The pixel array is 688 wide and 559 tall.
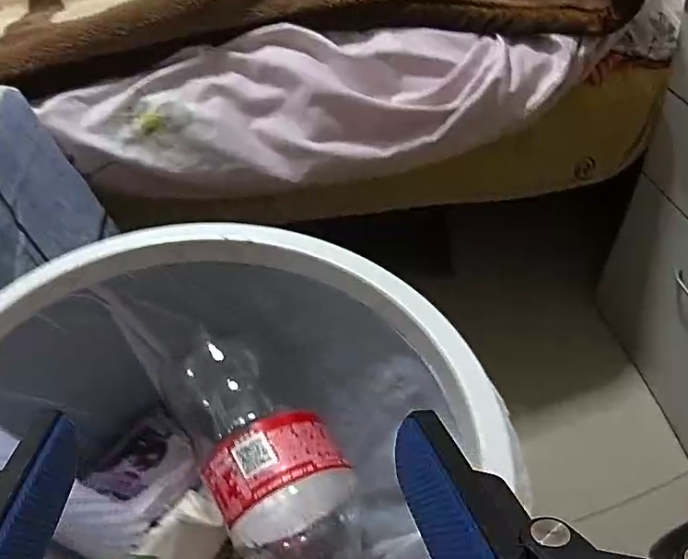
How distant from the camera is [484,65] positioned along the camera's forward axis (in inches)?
23.09

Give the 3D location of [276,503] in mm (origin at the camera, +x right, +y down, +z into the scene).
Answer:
(-23, 83, 199)

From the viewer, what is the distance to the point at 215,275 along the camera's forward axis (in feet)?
0.87

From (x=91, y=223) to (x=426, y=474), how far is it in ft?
1.50

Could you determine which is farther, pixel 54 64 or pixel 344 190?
pixel 344 190

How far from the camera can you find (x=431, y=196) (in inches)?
27.19

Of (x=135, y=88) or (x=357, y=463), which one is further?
(x=135, y=88)

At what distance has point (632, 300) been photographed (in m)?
0.81

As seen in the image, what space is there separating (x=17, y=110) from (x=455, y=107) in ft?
1.40

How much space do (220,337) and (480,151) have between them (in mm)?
475

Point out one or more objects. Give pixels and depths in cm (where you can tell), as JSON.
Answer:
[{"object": "white round bin", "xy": [475, 368], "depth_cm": 20.8}, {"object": "white foam net sleeve", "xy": [98, 511]}]

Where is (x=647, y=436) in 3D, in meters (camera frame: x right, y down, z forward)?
(0.467, 0.229, 0.745)

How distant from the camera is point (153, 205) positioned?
0.56 meters

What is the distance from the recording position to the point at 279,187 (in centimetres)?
57.4

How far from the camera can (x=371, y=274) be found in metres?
0.24

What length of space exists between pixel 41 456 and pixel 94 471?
9.09 inches

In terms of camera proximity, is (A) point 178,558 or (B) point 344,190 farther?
(B) point 344,190

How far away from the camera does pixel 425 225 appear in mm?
1038
